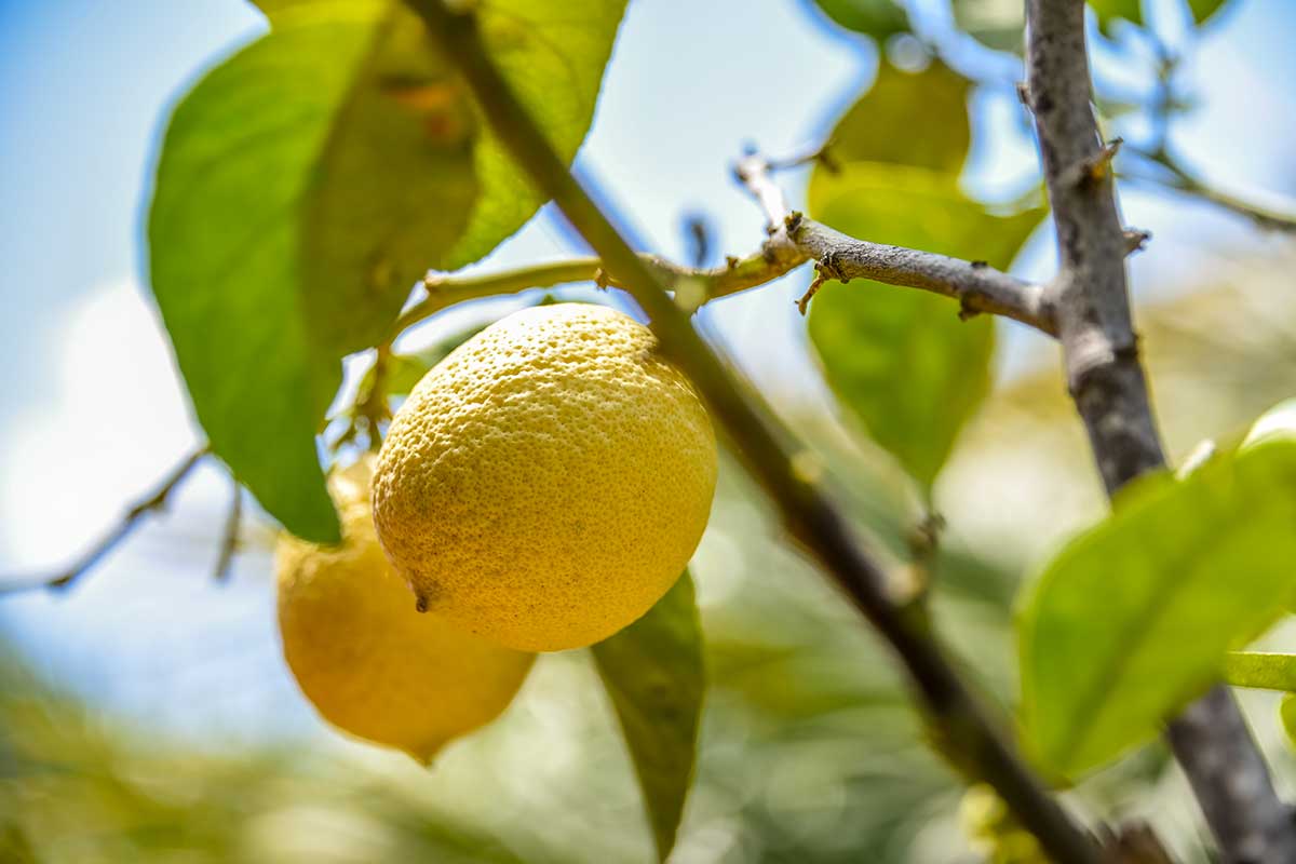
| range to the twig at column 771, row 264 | 318 millimetres |
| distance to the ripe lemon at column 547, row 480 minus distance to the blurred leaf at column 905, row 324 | -147 millimetres |
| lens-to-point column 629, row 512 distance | 314 millimetres |
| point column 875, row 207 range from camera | 448 millimetres |
